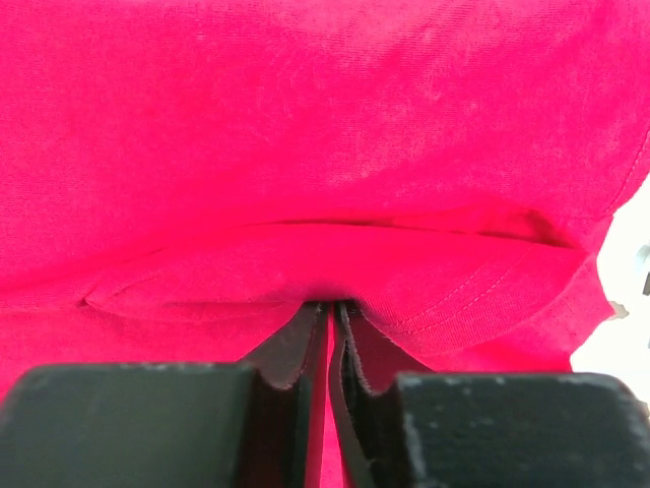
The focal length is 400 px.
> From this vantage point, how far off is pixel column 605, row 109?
roughly 13.7cm
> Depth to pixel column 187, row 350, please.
roughly 15.9cm
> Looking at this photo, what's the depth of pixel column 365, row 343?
roughly 9.2cm
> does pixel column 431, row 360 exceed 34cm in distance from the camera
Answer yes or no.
no
